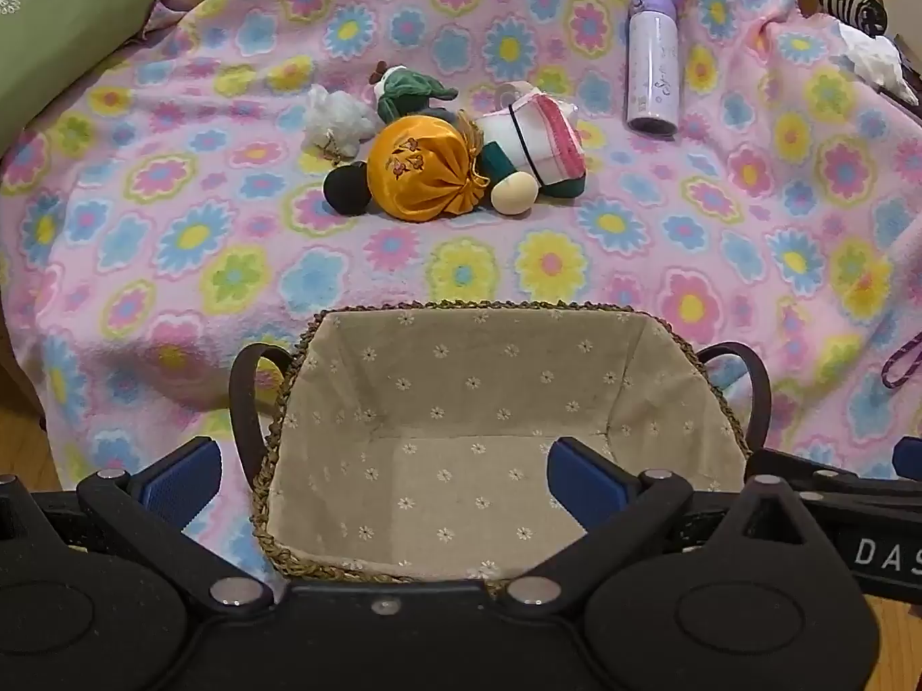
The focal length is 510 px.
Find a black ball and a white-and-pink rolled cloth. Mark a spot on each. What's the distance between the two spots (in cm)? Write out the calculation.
Black ball: pixel (347, 190), depth ≈ 37.7 cm
White-and-pink rolled cloth: pixel (531, 145), depth ≈ 37.0 cm
Difference in the image plane ≈ 14.9 cm
Depth difference = 37.7 − 37.0 = 0.7 cm
Total distance = √(difference in the image plane² + depth difference²) = √(14.9² + 0.7²) = 14.9 cm
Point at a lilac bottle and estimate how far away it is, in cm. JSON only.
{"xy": [651, 60], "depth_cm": 46.7}
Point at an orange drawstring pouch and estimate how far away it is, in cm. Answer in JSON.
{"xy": [421, 168], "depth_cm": 35.1}
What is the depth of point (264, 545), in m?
0.176
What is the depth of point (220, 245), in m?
0.361
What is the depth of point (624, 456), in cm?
31.0
